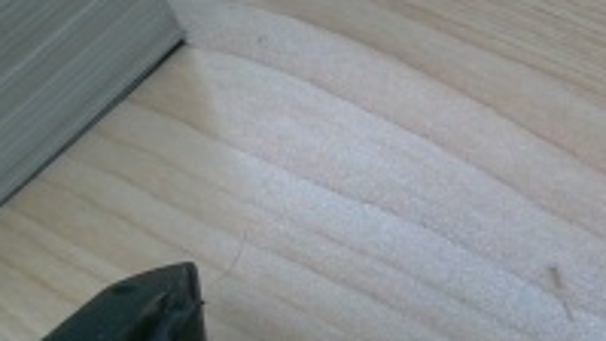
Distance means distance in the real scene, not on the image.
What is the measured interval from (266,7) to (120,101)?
0.036 m

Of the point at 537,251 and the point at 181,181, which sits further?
the point at 181,181

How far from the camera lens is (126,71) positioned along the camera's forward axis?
0.136 m

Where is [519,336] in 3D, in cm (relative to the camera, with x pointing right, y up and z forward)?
(3.4, -2.6, 9.8)

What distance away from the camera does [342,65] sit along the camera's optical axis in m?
0.136

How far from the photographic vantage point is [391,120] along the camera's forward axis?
12.6cm

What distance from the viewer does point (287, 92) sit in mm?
134

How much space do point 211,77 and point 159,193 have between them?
0.027m

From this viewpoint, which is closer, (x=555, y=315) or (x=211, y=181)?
(x=555, y=315)

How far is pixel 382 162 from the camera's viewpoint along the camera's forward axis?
121 millimetres

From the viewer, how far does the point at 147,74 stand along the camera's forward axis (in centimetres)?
14.2

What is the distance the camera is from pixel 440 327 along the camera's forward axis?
4.00 inches

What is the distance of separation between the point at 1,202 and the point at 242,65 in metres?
0.050

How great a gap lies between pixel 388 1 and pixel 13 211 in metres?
0.083

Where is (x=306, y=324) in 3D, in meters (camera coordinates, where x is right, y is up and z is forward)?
(0.001, -0.025, 0.106)

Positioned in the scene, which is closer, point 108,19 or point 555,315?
point 555,315

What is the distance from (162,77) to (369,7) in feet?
0.146

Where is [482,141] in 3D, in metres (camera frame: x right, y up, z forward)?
(0.033, 0.005, 0.120)

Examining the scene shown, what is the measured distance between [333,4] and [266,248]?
5.9 cm

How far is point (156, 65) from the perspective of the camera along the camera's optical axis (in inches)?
5.63

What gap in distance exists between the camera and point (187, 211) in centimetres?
12.2
